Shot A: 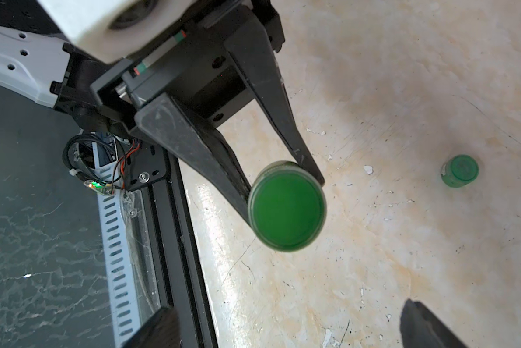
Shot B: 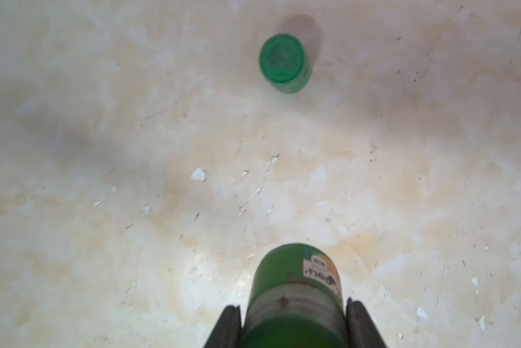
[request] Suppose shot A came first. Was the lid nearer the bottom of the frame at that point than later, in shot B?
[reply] Yes
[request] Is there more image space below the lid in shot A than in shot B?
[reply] No
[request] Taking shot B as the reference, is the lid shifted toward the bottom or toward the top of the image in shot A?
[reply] Toward the bottom
